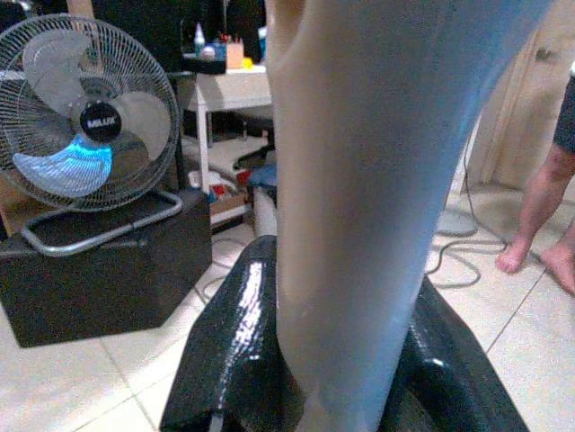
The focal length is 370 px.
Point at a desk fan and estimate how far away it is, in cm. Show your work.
Location: (91, 117)
Opposite edges: (85, 18), (92, 245)
Apparent span = sqrt((92 - 85)**2 + (245 - 18)**2) = 227 px
Actual span ~ 51.3 cm
Depth = focal length * actual span / apparent span = 370 * 51.3 / 227 = 83.6 cm
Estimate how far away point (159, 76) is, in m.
0.922
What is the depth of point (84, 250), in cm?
87.5
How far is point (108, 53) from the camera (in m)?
0.840
